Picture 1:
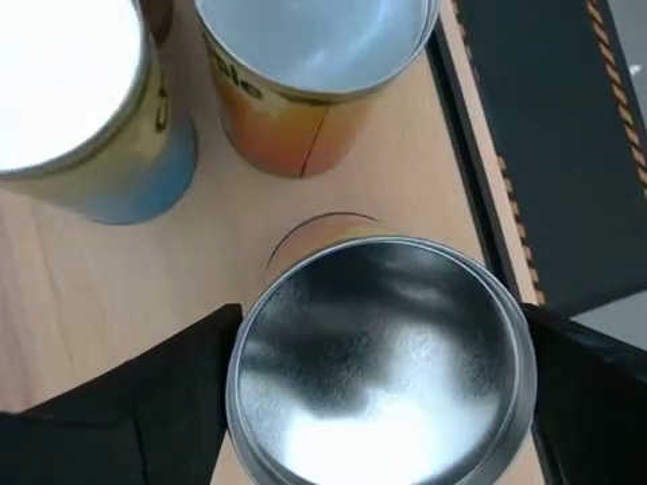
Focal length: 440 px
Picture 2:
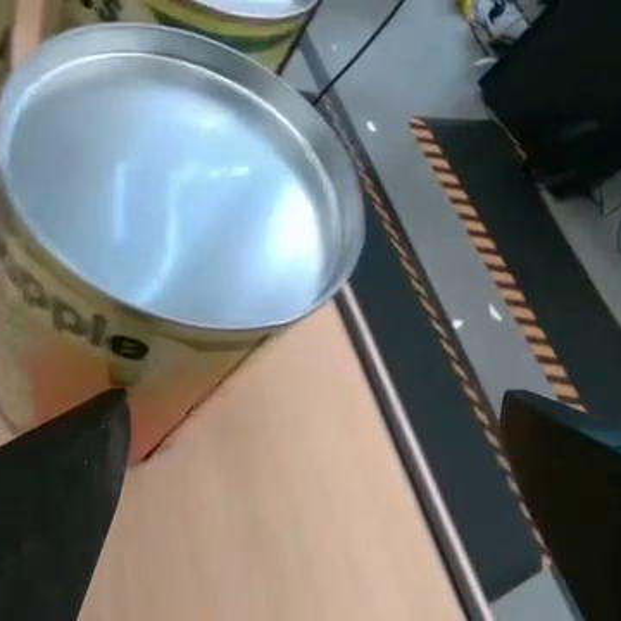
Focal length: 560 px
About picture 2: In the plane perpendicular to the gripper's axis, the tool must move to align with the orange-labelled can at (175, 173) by 3.0 cm left and 4.3 cm up.
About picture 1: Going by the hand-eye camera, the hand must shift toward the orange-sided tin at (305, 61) up.
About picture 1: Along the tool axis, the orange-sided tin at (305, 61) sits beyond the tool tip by 2.4 cm.
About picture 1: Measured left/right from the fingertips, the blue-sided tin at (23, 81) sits 8.7 cm left.
